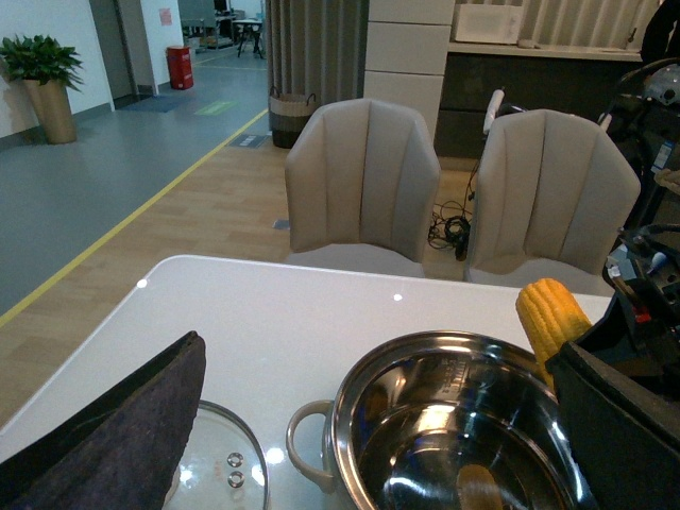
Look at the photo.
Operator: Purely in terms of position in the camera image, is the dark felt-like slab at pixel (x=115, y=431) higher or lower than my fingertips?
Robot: lower
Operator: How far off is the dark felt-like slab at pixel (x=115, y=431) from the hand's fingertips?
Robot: 5.7 centimetres
